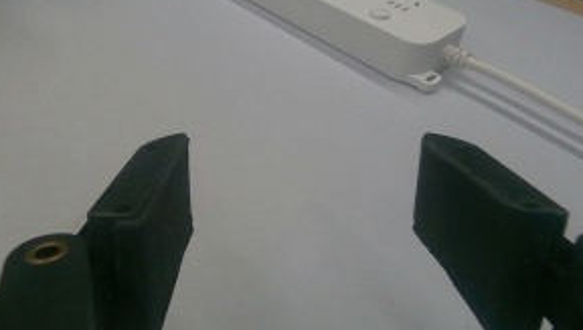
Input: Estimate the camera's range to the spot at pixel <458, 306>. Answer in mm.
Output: 189
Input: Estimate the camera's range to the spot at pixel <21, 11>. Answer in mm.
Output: 324
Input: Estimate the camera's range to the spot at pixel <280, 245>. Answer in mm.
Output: 199
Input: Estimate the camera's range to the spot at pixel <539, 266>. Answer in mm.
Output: 75
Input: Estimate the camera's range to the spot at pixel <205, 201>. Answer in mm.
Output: 212
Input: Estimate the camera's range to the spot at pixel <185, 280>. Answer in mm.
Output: 181
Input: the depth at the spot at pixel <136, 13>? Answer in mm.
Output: 338
